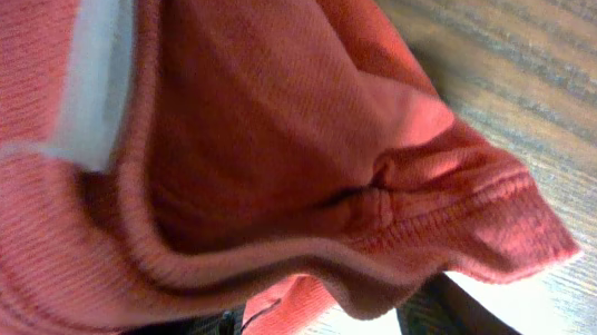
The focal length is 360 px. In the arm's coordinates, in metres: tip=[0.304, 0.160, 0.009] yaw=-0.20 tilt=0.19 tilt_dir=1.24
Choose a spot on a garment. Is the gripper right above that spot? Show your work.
Garment: at (304, 188)
Going straight down, the gripper lands at: (319, 266)
Gap right in the picture ≈ -0.004 m
Gap up in the picture ≈ 0.019 m
Picture right, in the arm's axes = (cos(yaw), sin(yaw)) = (cos(-0.20), sin(-0.20)) = (0.980, -0.199)
Picture up, in the arm's axes = (-sin(yaw), cos(yaw)) = (0.199, 0.980)
Move = gap right × picture right + gap up × picture up = -0.004 × (0.980, -0.199) + 0.019 × (0.199, 0.980) = (0.000, 0.019) m
New position = tip + move = (0.304, 0.160) + (0.000, 0.019) = (0.304, 0.179) m
Length of the move = √(0.000² + 0.019²) = 0.019 m
Lined up (within 0.02 m)? 0.019 < 0.02, so yes
